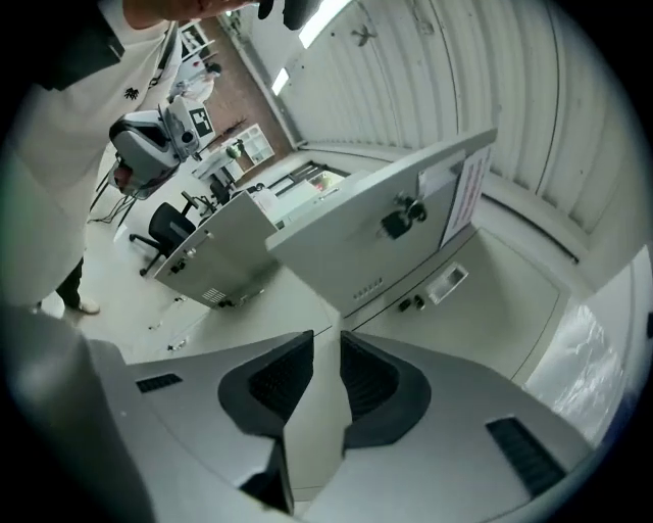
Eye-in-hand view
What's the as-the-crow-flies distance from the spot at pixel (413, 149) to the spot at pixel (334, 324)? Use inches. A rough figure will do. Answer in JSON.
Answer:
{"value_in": 78}
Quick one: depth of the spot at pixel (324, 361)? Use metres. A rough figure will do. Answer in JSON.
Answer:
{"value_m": 0.26}
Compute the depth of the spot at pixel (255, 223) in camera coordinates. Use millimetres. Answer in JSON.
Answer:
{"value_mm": 397}
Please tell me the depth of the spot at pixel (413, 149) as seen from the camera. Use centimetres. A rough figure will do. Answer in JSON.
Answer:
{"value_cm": 139}
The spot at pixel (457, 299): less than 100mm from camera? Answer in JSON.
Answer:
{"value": false}
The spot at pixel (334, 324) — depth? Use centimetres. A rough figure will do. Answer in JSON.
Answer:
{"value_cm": 30}
